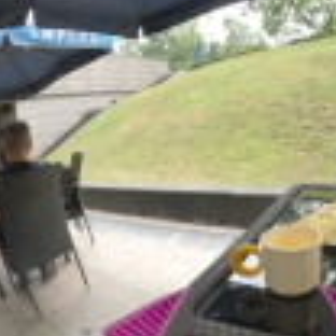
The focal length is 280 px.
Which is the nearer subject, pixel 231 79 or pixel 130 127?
pixel 231 79

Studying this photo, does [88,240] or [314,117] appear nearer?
[88,240]

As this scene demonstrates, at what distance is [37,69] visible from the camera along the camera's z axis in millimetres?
3560

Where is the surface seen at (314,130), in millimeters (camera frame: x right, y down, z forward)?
(1827, -495, 3208)

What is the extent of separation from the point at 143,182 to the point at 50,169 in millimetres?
2594

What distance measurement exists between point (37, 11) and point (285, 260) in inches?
93.46

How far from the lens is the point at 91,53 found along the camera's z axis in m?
2.915

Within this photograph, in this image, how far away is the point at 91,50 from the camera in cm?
290.5

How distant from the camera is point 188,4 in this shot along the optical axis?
218.7 cm

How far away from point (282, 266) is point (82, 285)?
1.873 m

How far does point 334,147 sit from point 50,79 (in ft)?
12.807

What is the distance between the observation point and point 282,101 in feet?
12.566

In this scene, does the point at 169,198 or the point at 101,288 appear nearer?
the point at 101,288

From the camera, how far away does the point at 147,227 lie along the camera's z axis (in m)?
2.923

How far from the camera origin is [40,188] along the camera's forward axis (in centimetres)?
157.5

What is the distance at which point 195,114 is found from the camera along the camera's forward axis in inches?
186.94

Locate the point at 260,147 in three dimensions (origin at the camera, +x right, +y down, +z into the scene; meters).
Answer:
(1.178, -0.280, 3.518)
